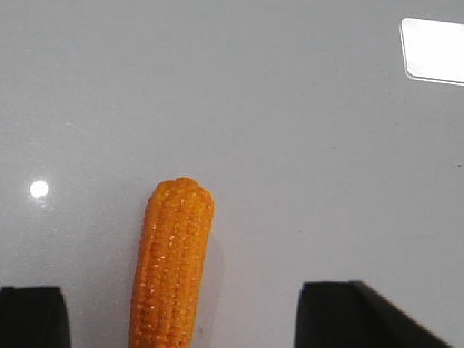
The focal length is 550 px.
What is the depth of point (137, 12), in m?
0.52
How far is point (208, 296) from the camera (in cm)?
36.9
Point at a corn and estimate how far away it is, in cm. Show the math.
Position in the image: (180, 207)
Edges: (135, 280), (200, 291)
Size in the image = √((200 − 135)² + (291 − 280)²) = 66 px
Real size ≈ 4.0 cm
Distance = focal length × real size / size in the image = 550 × 4.0 / 66 = 33.3 cm
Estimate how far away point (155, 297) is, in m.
0.33
